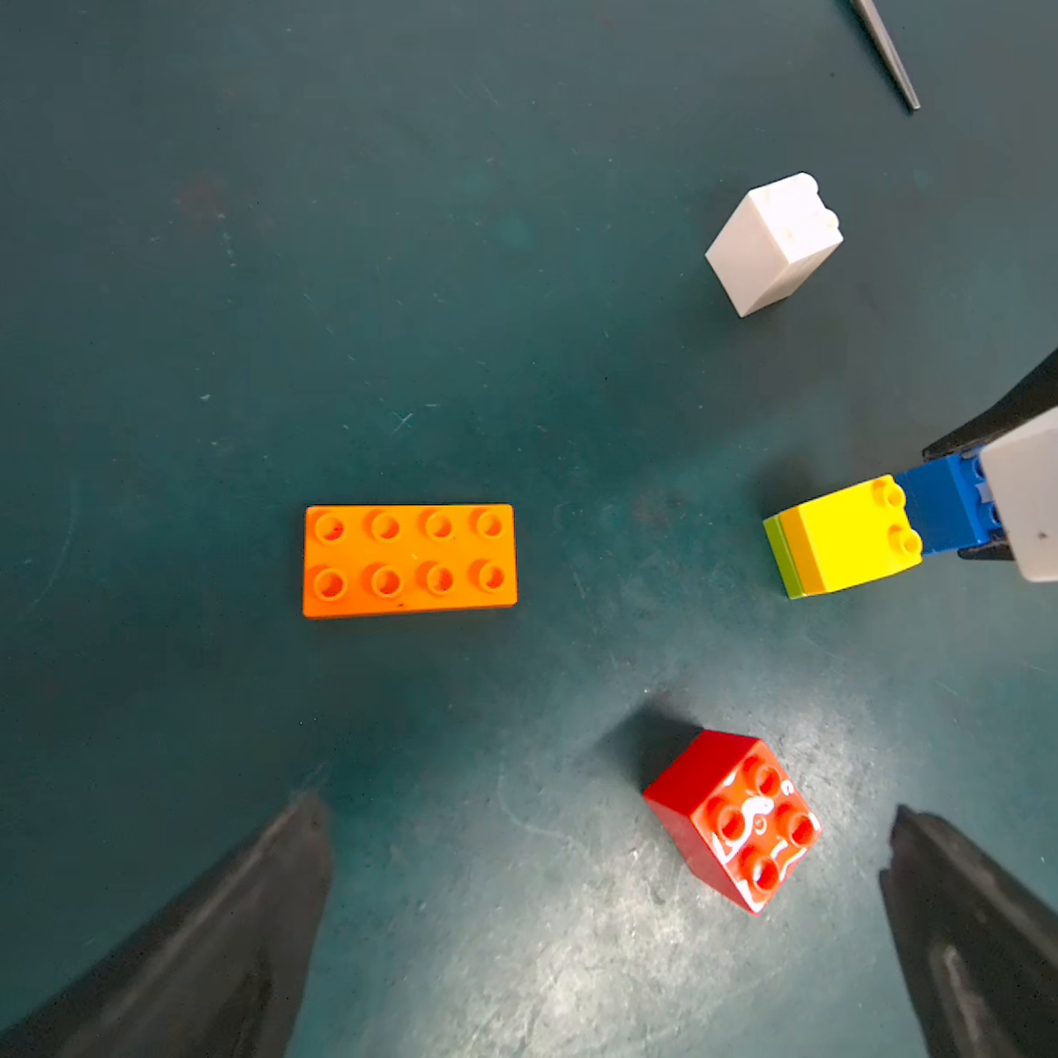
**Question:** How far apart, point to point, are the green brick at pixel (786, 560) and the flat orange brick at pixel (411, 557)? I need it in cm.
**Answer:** 13.6

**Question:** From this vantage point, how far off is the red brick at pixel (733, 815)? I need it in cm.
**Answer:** 16.6

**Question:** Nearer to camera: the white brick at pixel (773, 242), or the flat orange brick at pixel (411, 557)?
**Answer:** flat orange brick

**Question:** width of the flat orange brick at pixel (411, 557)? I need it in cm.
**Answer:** 3.2

